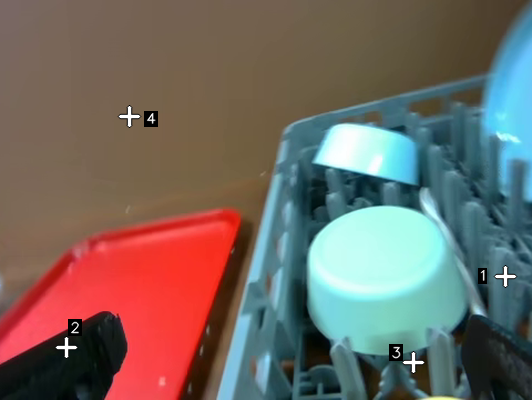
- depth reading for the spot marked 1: 21 cm.
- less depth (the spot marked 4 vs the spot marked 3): The spot marked 3.
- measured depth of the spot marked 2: 8 cm.
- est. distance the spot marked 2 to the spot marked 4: 60 cm.
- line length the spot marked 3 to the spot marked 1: 8 cm.
